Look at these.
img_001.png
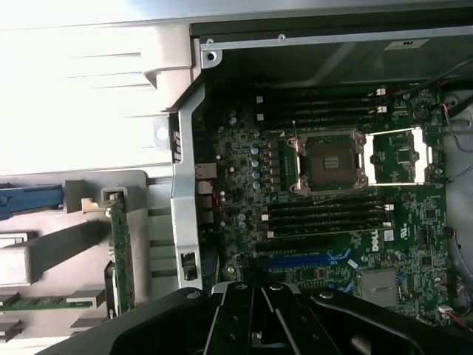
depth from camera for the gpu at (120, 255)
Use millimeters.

305 millimeters

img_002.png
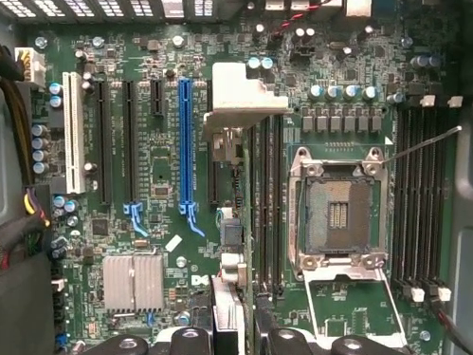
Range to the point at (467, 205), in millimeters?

289 millimeters

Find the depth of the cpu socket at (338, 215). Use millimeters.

291 millimeters

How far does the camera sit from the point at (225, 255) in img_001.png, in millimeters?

355 millimeters

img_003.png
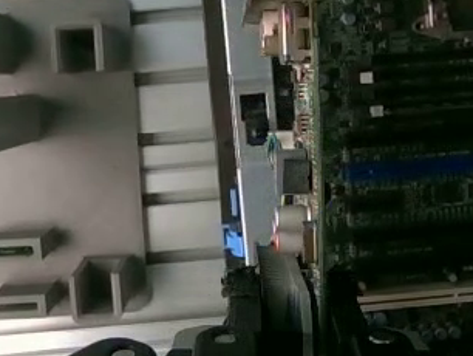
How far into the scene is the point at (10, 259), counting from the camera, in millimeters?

383 millimeters

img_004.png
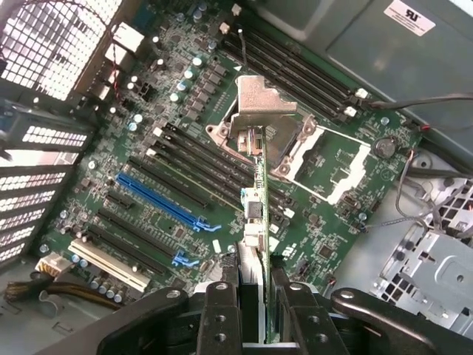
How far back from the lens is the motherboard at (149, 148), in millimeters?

291 millimeters

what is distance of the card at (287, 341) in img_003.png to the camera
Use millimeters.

132 millimeters

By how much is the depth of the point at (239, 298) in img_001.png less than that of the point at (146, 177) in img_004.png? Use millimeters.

193 millimeters

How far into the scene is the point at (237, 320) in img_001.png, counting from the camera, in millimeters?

84 millimeters

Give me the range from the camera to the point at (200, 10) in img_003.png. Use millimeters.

387 millimeters

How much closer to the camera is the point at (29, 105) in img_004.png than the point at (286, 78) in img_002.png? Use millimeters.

79 millimeters

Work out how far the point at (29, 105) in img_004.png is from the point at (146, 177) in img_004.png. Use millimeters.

116 millimeters

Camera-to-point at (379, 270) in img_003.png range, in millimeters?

395 millimeters

